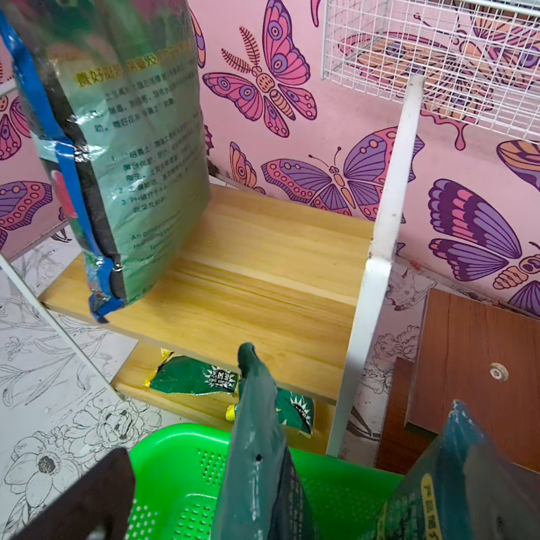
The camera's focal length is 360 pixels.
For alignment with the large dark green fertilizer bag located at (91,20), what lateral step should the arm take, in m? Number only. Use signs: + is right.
-0.102
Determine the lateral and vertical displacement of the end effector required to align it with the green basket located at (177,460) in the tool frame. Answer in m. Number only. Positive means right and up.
(-0.131, -0.248)
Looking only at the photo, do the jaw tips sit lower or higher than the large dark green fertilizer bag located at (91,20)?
Lower
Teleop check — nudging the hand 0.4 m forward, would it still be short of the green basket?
No
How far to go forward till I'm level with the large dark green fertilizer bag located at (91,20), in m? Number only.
0.140
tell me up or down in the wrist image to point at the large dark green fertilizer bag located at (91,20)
up
